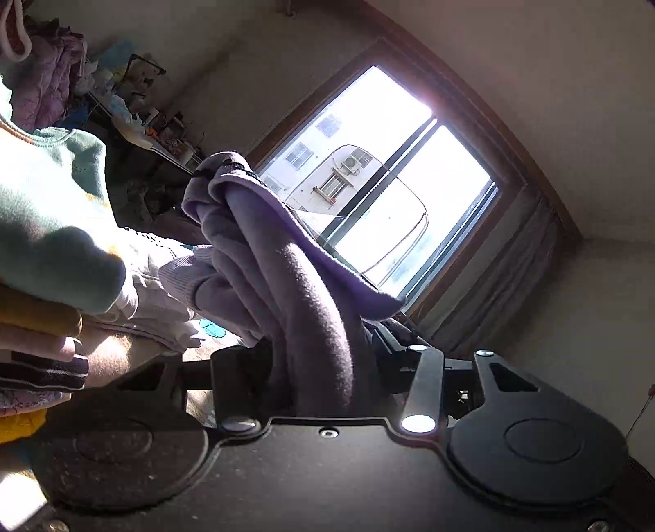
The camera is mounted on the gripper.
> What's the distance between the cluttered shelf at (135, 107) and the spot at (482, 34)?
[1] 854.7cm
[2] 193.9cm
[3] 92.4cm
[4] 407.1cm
[2]
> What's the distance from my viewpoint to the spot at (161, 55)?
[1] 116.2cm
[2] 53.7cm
[1]
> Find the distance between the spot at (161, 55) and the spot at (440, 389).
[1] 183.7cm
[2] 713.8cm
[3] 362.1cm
[1]
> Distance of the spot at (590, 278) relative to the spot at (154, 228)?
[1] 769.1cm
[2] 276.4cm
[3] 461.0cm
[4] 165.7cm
[2]
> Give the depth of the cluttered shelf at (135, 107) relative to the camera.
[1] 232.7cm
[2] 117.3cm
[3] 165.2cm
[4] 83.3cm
[2]
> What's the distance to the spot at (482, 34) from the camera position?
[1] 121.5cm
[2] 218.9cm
[1]
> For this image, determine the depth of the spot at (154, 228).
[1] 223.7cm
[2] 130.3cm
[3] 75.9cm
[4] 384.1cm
[2]
